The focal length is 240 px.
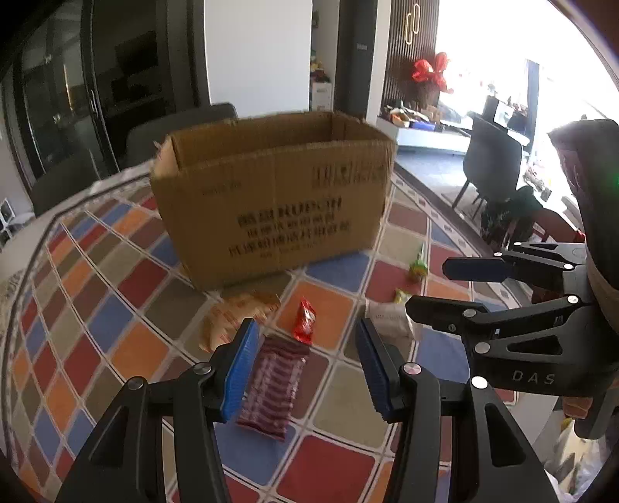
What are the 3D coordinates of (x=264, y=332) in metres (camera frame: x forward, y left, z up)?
(0.230, 0.042, -0.070)

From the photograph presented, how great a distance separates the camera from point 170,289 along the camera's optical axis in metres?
0.26

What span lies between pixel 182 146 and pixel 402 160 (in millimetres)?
2426

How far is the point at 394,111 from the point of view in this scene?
1.86 meters

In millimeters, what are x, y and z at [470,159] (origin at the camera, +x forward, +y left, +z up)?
(1058, -964, 608)

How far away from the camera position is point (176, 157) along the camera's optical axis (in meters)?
0.25

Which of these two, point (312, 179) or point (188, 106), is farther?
point (188, 106)

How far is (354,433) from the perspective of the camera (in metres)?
0.17

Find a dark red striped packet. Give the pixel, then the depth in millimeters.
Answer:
[273,387], 187 millimeters

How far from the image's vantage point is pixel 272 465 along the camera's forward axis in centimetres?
14.5

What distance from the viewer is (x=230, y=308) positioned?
0.20 m

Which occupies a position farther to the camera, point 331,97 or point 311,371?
point 331,97

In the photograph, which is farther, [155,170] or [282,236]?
[282,236]

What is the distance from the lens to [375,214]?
10.17 inches

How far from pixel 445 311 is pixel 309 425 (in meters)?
0.15

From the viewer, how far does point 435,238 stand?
32.9 cm

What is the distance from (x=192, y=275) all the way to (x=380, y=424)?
23.4cm

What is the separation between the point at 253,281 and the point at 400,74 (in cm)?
268.4
